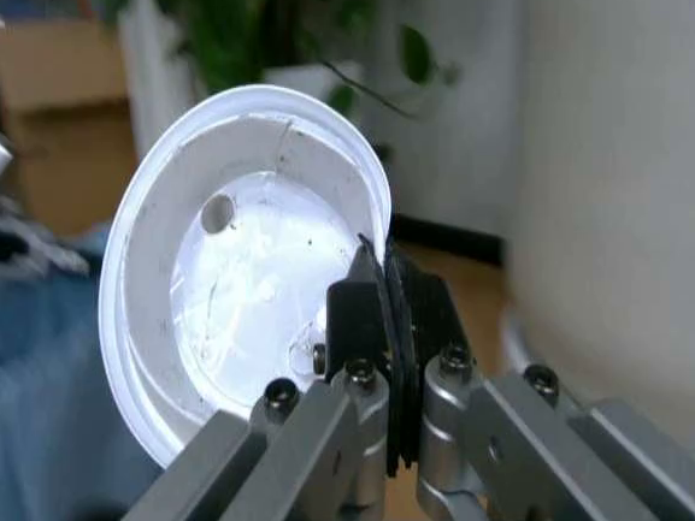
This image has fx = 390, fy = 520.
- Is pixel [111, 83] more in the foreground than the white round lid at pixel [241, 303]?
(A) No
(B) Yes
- (A)
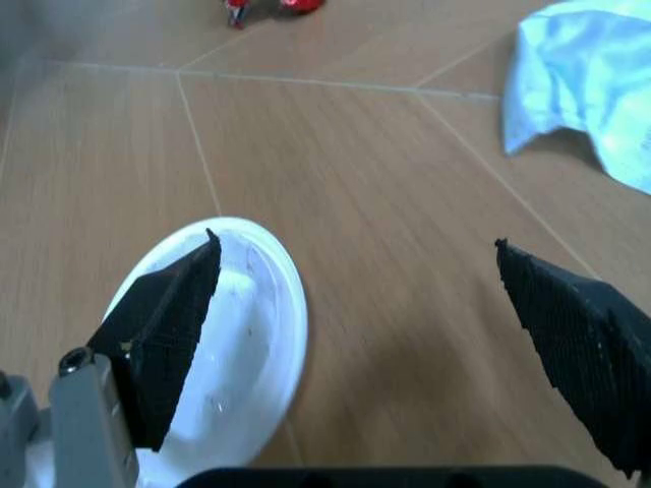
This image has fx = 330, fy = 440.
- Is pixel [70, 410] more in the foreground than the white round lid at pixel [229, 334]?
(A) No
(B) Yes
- (B)
